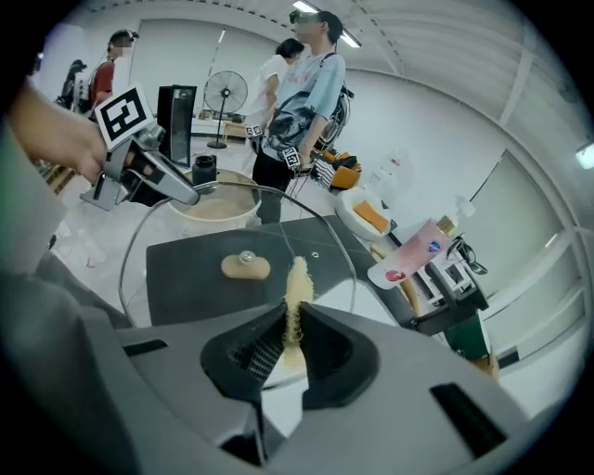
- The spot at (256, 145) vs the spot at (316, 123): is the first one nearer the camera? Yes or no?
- no
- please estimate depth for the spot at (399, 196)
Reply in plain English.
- 213.8 centimetres, roughly.
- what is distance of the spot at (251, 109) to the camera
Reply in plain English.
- Roughly 273.4 centimetres.
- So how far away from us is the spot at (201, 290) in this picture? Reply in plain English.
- Maybe 17.9 centimetres.
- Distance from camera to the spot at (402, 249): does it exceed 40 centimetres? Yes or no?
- no
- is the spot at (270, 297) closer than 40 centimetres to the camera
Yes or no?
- yes
